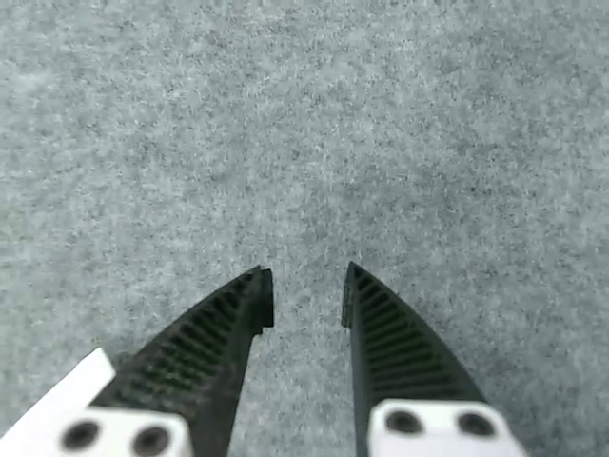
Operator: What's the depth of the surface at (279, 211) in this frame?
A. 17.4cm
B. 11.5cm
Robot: A
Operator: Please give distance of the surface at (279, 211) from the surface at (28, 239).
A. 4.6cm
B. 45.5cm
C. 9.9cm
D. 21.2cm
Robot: C
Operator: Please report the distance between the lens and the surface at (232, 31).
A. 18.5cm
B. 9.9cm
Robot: A
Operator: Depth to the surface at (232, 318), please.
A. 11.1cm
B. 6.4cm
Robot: A
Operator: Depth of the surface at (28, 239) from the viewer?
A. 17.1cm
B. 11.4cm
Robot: A
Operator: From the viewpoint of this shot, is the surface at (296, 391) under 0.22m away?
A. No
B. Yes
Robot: B
